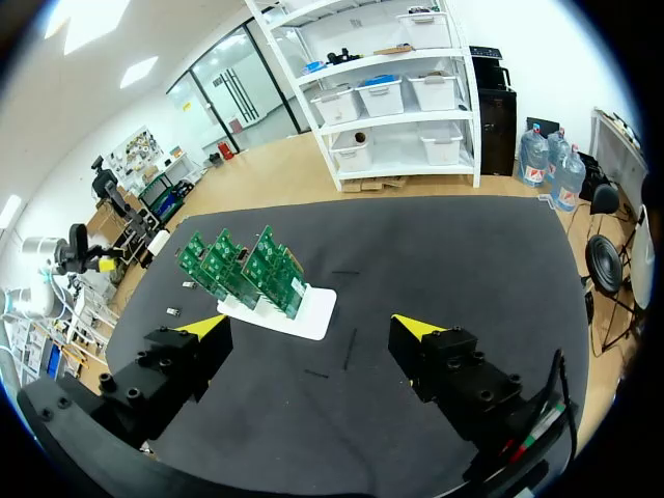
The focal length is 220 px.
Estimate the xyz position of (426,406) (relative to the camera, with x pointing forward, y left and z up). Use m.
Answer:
(0.166, -0.120, -0.180)

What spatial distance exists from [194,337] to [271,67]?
3.746 meters

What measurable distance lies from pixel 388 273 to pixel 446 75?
4.457 ft

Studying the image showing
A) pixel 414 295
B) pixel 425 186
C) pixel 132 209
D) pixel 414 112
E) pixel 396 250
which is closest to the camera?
pixel 414 295

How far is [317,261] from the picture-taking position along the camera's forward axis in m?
0.376

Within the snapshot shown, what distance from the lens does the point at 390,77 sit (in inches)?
40.29

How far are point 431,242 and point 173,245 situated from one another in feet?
2.587

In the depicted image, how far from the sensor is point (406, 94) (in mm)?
1202

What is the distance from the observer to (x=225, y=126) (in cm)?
367.0

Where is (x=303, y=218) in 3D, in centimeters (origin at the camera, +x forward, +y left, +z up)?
(47.7, 3.1, 5.1)

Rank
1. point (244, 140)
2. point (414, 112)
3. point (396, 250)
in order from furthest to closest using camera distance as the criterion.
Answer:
point (244, 140), point (414, 112), point (396, 250)

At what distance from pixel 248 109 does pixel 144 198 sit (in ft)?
8.173

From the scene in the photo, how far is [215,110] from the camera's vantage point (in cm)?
337.4

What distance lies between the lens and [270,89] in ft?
9.437

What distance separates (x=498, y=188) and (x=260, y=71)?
3.529m

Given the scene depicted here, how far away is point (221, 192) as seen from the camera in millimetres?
2903

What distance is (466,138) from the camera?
130.5 centimetres

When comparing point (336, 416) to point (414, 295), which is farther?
point (414, 295)

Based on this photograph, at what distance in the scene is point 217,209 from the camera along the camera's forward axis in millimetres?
2573

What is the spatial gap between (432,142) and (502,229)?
1.217 metres

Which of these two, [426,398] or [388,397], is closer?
[426,398]

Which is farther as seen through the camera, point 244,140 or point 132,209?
point 244,140

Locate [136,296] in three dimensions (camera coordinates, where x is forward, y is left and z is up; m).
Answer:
(0.555, 0.636, -0.192)
